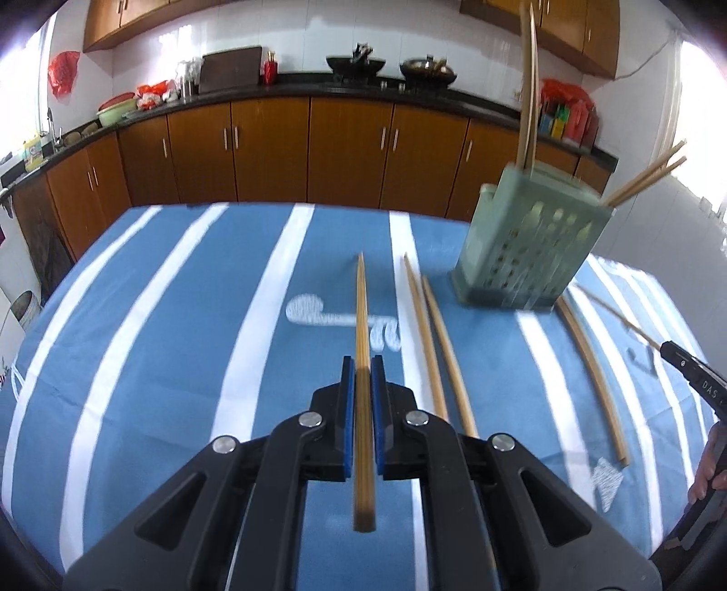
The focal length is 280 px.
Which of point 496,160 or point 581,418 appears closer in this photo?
point 581,418

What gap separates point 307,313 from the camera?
23.5 centimetres

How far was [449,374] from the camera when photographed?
0.205 metres

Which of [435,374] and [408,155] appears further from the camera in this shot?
[408,155]

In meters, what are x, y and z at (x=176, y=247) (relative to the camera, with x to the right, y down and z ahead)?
(-0.226, -0.060, 0.281)

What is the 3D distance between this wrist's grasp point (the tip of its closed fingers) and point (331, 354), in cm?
8.1

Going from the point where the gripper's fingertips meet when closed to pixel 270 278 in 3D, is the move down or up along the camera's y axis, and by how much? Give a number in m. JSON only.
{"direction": "up", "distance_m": 0.052}

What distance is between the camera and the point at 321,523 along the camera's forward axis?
119mm

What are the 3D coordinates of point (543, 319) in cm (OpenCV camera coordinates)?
(20.0, 2.5, 26.2)

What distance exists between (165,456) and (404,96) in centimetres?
136.5

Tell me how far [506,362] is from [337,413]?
0.193 metres

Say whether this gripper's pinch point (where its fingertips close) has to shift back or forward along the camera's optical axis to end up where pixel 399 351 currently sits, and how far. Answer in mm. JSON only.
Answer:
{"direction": "forward", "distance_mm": 86}

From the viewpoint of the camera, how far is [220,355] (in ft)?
0.632

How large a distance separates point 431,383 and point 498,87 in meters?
2.060

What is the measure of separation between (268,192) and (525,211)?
1.351 metres

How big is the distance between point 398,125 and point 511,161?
25.42 inches

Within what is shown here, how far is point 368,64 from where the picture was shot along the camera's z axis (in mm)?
999

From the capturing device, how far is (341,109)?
1036 millimetres

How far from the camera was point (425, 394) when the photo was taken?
19.1 cm

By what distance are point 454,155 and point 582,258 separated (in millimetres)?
1213

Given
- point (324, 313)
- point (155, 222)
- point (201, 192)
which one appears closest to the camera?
point (324, 313)

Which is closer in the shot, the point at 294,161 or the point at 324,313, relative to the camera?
the point at 324,313

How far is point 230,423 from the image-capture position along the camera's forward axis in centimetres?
15.7

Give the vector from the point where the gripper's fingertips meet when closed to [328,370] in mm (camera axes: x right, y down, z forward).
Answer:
(-25, 19, 67)

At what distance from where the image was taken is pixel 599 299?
30.8cm

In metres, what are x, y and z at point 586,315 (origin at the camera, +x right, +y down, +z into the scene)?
(0.291, 0.025, 0.276)

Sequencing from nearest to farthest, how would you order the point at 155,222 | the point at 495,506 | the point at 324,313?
the point at 495,506
the point at 324,313
the point at 155,222
